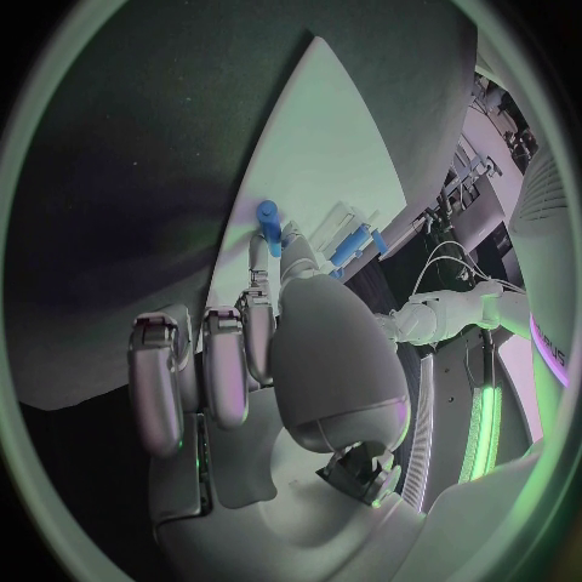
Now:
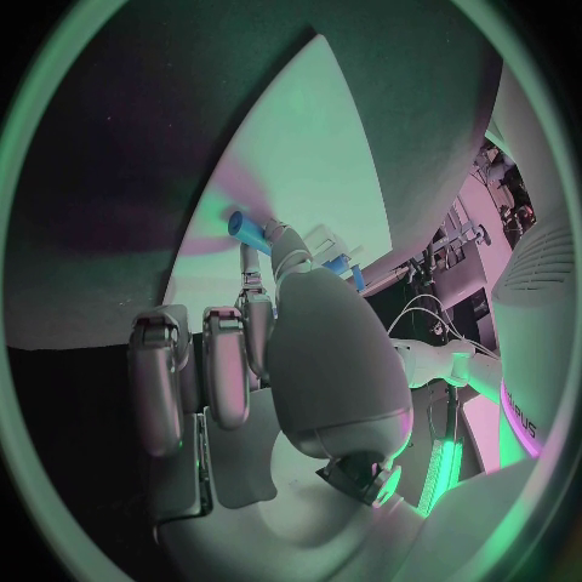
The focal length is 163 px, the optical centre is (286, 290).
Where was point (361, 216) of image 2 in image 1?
[374, 183]
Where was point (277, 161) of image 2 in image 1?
[296, 159]
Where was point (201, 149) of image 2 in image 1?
[229, 167]
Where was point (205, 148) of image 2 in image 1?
[232, 165]
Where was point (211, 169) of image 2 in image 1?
[239, 182]
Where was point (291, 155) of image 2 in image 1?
[308, 150]
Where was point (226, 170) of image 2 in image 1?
[253, 179]
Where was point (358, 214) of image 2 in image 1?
[371, 181]
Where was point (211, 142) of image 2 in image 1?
[237, 158]
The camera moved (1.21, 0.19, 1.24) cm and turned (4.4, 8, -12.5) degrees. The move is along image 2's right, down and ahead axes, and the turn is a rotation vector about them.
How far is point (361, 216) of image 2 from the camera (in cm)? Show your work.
Match in image 1: (374, 183)
Lens distortion: too large to triangulate
Depth by eye: about 16.9 cm
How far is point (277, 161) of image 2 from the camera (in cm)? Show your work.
Match in image 1: (296, 159)
Lens distortion: too large to triangulate
Depth by eye: about 8.3 cm
